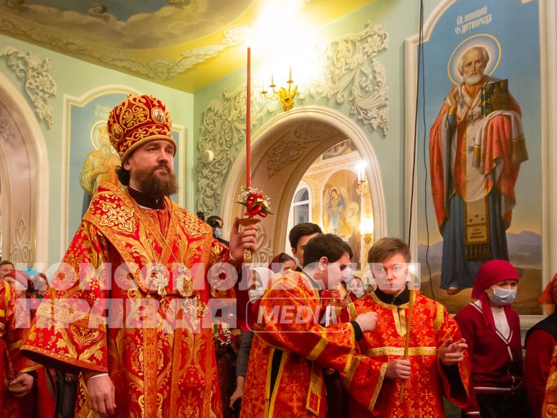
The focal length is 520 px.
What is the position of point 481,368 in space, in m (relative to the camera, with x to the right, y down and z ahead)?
(1.51, 1.27, 4.36)

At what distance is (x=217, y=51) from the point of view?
325 inches

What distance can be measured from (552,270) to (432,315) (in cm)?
212

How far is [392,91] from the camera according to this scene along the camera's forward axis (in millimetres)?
6805

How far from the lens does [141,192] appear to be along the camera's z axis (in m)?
2.34

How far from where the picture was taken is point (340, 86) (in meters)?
7.27

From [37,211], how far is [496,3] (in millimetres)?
5792

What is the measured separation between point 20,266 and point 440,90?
5.66 metres

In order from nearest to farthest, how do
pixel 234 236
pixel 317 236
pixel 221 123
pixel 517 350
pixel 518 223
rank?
pixel 234 236, pixel 317 236, pixel 517 350, pixel 518 223, pixel 221 123

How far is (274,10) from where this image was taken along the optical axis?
292 inches

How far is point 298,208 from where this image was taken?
18907 millimetres

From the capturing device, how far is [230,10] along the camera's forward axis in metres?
7.35

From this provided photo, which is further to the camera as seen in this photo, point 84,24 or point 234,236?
point 84,24

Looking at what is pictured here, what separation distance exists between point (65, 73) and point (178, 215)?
620 centimetres

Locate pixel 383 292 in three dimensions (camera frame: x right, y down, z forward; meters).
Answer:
(0.65, 0.58, 3.66)

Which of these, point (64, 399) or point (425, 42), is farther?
point (425, 42)

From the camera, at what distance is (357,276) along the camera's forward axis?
8.47m

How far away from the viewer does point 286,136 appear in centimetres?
812

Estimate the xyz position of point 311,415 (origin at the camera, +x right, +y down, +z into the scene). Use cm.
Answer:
(19, 124, 310)

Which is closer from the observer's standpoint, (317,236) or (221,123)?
(317,236)

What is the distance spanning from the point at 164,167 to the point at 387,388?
2.06 metres

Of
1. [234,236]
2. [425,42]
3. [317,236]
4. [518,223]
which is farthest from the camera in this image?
[425,42]

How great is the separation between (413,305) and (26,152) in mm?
5875
